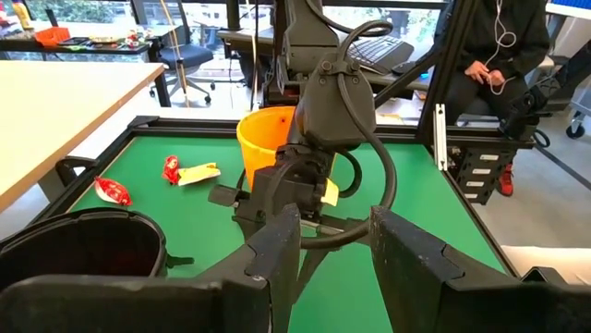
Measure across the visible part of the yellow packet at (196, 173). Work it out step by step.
Real size ≈ 7.3 cm
Opposite edges: (180, 177), (218, 169)
Size in pixels = sqrt((218 - 180)^2 + (177 - 169)^2) = 39 px
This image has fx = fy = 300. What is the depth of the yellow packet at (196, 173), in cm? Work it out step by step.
Distance from the camera = focal length * real size / size in pixels = 300 * 7.3 / 39 = 56.2 cm
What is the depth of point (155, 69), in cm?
108.6
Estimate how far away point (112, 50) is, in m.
1.672
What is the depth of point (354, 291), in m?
0.410
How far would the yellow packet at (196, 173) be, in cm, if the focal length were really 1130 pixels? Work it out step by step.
Distance from the camera = focal length * real size / size in pixels = 1130 * 7.3 / 39 = 211.5 cm
